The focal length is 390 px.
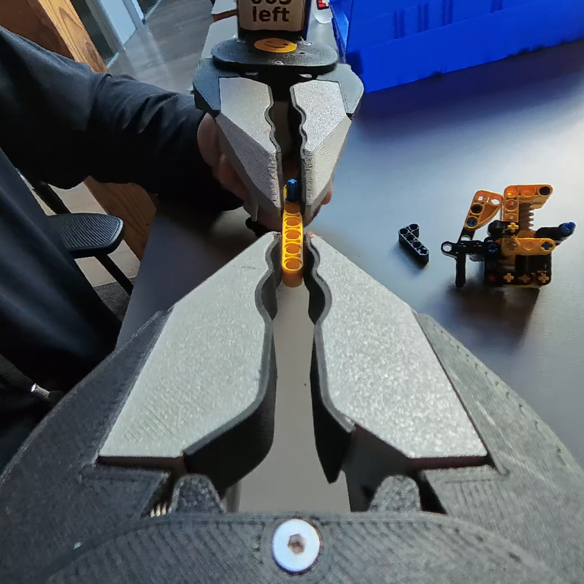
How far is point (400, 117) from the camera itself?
1.274ft

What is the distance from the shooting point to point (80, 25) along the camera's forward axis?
990 millimetres

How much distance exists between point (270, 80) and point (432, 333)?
0.18m

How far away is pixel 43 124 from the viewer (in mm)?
362

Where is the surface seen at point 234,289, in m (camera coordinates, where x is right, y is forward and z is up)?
(-0.015, 0.104, 0.001)

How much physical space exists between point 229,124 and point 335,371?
0.13 metres

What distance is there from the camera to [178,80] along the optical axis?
9.948 feet

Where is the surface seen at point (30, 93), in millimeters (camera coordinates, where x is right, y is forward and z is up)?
(-235, 348, 180)

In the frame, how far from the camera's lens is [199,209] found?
1.228 feet

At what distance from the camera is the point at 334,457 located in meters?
0.08

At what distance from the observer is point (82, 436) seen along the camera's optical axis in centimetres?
6.8

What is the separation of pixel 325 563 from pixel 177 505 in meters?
0.02

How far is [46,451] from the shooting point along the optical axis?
66mm

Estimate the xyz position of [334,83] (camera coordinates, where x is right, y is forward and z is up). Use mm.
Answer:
(23, 209, 114)

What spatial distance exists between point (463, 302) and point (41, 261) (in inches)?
13.35

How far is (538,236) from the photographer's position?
0.21 metres
